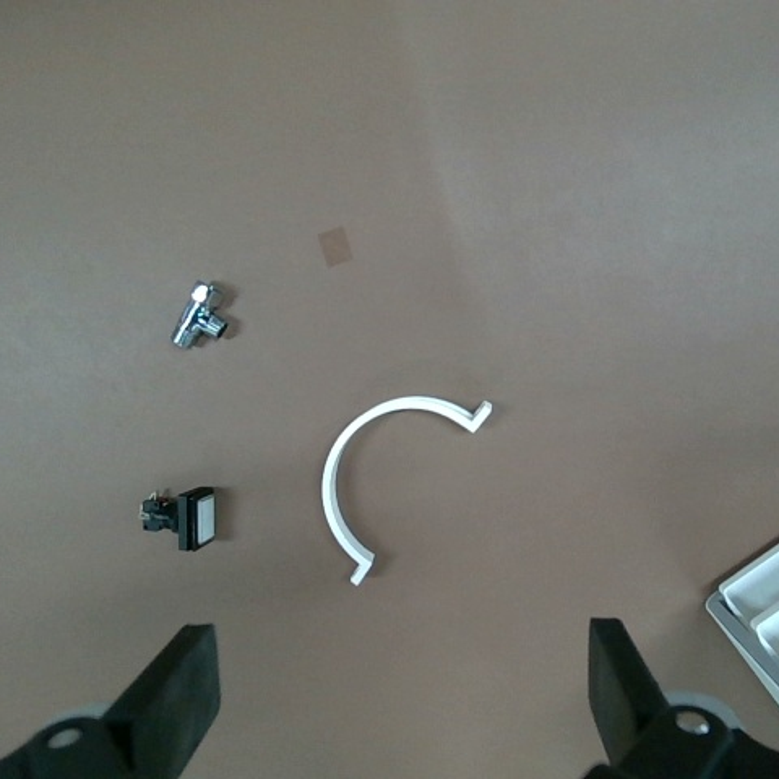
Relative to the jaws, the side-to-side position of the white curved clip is 1.0 centimetres to the right.
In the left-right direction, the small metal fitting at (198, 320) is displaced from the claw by 20.4 centimetres to the left.
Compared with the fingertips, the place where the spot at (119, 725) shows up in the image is lower.
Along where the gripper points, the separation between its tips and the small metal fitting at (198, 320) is 38.5 centimetres.
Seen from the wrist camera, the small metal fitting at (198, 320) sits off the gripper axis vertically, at 9.4 centimetres up.
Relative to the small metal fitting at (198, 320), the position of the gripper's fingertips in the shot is lower.
